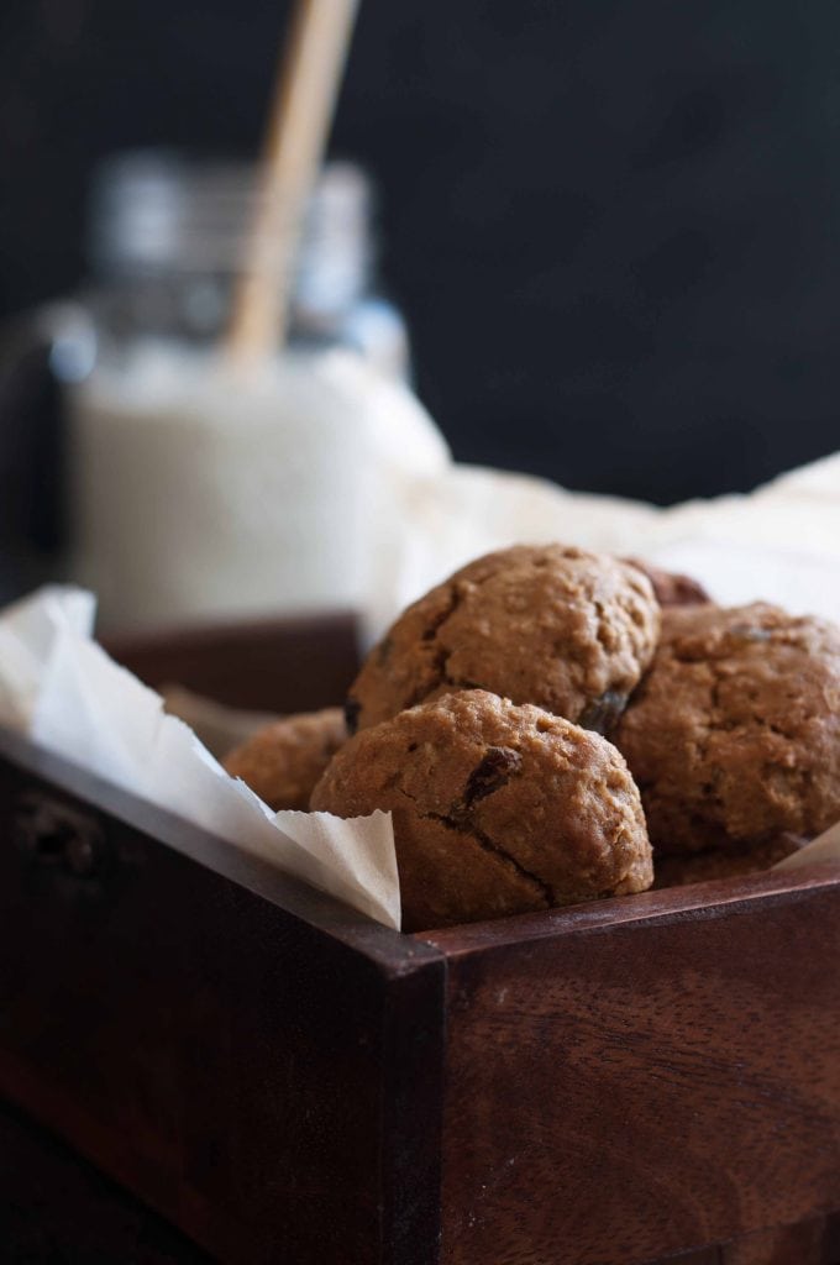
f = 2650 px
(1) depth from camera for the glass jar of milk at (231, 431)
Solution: That's 30.0 in.
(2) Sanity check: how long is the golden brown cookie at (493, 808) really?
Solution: I'd say 2.0 in.
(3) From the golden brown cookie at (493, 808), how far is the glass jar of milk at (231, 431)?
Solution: approx 14.3 in
